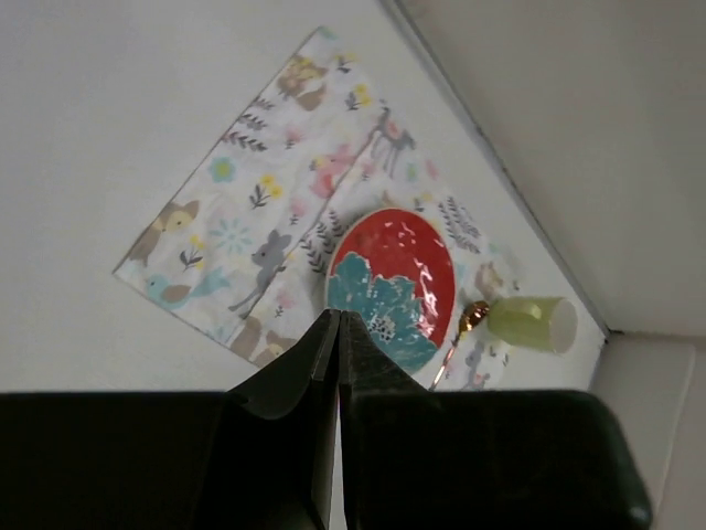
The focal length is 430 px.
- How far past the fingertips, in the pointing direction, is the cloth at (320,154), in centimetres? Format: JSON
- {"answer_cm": 33.0}
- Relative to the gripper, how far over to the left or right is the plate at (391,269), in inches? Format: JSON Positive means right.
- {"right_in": 2.0}
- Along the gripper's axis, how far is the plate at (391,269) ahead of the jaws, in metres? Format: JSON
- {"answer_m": 0.264}
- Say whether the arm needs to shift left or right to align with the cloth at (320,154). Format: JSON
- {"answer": "left"}
